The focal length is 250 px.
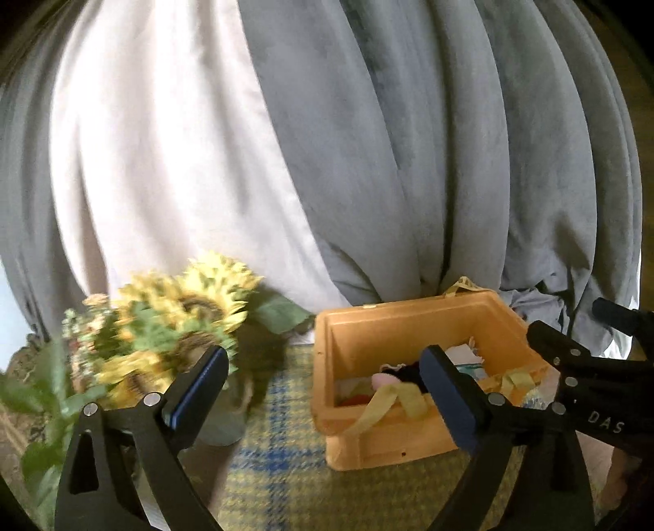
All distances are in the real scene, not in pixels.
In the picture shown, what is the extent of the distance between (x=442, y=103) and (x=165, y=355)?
0.430 metres

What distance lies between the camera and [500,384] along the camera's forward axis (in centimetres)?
18.8

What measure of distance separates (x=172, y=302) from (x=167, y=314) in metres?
0.015

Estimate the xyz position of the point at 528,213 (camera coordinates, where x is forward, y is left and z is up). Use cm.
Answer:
(31.8, -35.3, 11.1)

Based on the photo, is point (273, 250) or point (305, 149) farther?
point (273, 250)

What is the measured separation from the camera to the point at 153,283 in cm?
24.4

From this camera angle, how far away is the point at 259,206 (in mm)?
341

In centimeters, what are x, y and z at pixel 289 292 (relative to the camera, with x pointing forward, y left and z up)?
(39.2, 5.4, -2.2)

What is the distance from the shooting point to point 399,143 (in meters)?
0.279

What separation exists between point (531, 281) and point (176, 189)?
655 millimetres

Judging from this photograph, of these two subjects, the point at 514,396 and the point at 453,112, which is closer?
the point at 514,396

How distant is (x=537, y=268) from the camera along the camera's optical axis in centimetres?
36.1

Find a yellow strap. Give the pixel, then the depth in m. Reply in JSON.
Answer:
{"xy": [411, 398], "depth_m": 0.194}

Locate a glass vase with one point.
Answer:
(223, 421)

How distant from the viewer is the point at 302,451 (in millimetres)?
288

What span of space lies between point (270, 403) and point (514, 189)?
55.6 cm

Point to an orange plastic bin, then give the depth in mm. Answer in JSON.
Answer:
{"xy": [393, 445], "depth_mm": 250}

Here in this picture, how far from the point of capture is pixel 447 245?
359 mm

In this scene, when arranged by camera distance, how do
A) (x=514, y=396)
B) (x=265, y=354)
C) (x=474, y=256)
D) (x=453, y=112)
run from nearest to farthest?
(x=514, y=396)
(x=453, y=112)
(x=474, y=256)
(x=265, y=354)

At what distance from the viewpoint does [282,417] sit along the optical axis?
34.7 cm
